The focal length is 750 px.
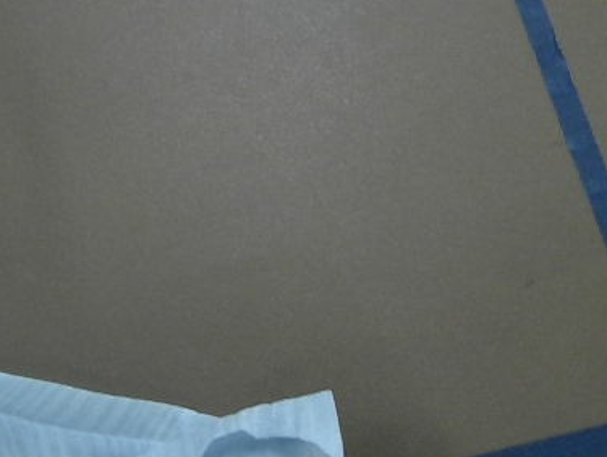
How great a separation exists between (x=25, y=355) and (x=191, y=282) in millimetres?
58

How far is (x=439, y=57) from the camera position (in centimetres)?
27.3

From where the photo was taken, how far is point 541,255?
0.256 m

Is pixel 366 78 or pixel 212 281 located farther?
pixel 366 78

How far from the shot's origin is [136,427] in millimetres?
228

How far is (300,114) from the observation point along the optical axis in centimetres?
26.2

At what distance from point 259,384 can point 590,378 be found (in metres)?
0.104

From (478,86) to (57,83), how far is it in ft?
0.489

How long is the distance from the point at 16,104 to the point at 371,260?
0.439 feet

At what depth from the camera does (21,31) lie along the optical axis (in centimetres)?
26.1

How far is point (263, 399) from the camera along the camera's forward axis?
235mm

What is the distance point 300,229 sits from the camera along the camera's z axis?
0.251 m

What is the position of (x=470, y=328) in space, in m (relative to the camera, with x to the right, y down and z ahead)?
(0.053, 0.032, 0.247)

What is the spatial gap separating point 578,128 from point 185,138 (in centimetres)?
13.7

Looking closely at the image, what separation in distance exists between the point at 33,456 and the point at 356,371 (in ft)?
0.337

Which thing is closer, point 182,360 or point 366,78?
point 182,360

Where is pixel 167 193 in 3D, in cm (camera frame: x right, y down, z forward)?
(-4.6, -1.2, 25.0)

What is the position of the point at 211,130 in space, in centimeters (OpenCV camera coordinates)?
(-3.2, -3.4, 25.7)

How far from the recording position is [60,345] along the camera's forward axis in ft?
0.767

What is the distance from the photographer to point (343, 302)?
0.245 meters
